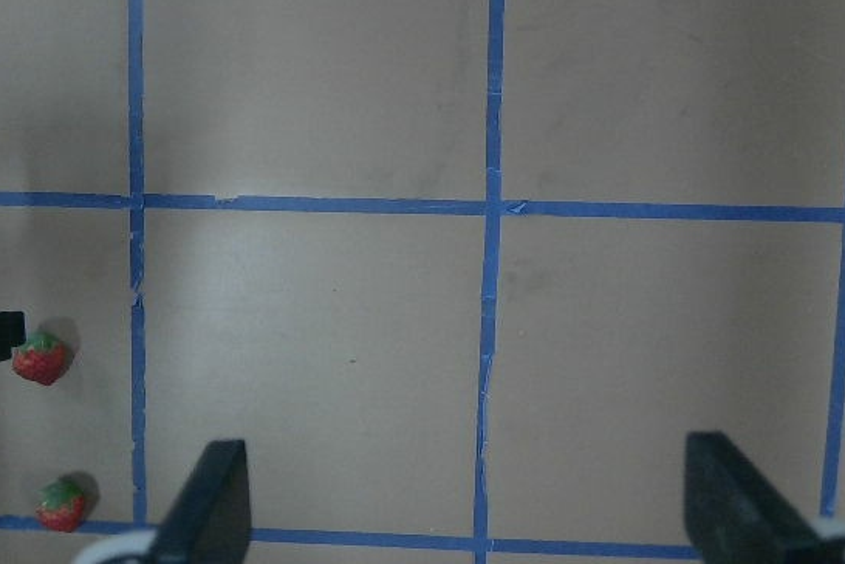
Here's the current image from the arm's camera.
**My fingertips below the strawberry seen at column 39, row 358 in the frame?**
Yes.

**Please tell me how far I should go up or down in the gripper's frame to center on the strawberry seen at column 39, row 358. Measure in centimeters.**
In gripper coordinates, the vertical correction needed to align with the strawberry seen at column 39, row 358 is 8.4 cm down.

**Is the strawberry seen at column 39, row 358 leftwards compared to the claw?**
Yes

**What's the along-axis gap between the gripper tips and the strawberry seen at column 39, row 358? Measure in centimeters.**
The along-axis distance from the fingertips to the strawberry seen at column 39, row 358 works out to 30.5 cm.

